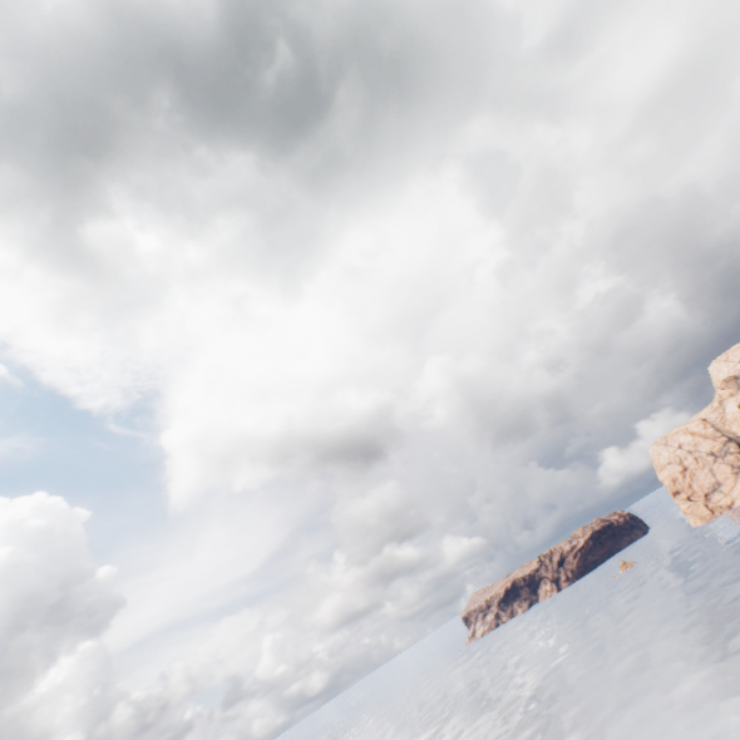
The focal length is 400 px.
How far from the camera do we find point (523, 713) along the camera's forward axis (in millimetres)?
75055

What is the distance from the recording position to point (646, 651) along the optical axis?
6828 cm

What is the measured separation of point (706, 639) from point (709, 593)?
20.1 m

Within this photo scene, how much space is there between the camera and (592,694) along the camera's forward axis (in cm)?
6551

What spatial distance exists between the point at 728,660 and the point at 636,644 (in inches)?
1019

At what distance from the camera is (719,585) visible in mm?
76383

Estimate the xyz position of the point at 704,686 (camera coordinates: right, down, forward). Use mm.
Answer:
(40548, 38416, 49587)

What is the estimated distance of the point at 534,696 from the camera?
79.4 m

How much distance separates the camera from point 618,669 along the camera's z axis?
224ft

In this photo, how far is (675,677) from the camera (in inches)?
2174

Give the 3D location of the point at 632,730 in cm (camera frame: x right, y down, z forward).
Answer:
(3211, 4408, 4985)

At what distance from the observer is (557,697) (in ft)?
238

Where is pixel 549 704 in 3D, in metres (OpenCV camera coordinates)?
(31.80, 59.11, 71.84)

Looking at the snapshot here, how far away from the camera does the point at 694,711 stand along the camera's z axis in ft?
152

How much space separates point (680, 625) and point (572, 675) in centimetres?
2223
